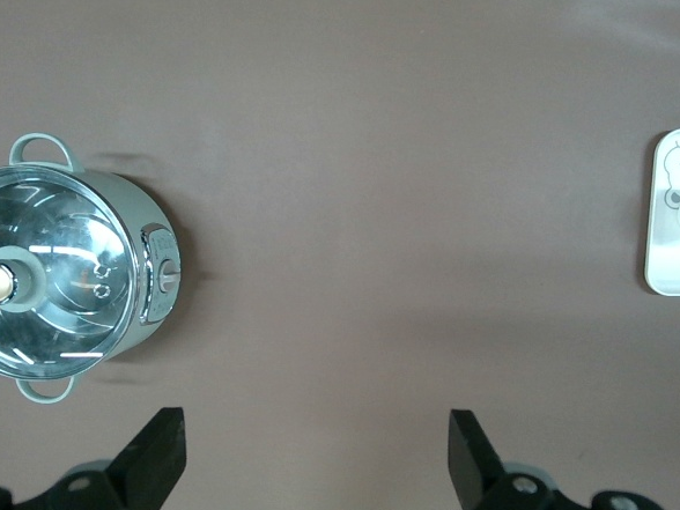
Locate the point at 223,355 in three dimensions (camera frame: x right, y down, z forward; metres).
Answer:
(-0.165, 0.143, 0.636)

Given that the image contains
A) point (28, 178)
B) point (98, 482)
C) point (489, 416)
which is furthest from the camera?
point (489, 416)

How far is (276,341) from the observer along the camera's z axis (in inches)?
24.84

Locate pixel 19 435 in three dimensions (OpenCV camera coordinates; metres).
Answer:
(-0.475, 0.267, 0.657)

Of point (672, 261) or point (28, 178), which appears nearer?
point (28, 178)

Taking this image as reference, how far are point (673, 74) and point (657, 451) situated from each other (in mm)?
520

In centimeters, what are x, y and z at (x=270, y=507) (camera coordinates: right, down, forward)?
(-10.4, 37.5, 65.6)

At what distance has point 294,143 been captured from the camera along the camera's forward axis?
604mm

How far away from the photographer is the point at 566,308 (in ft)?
2.01

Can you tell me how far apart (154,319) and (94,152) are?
0.25m

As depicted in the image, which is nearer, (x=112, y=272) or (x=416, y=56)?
(x=112, y=272)

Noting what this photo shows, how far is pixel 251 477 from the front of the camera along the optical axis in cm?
65.2

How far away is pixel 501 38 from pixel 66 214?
593 millimetres

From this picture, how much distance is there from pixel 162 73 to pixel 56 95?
149 millimetres

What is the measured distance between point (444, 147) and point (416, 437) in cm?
40.9

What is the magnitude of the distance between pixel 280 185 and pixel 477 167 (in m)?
0.27

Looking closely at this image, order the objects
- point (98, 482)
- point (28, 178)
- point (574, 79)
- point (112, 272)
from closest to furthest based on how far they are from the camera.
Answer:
point (98, 482) → point (28, 178) → point (112, 272) → point (574, 79)

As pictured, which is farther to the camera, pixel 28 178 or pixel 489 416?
pixel 489 416

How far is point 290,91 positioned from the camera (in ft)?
1.96

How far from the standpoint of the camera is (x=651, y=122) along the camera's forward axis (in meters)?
0.59

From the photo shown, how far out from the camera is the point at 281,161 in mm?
607

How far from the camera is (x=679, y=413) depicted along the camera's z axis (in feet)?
2.04

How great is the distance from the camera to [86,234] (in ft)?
1.82
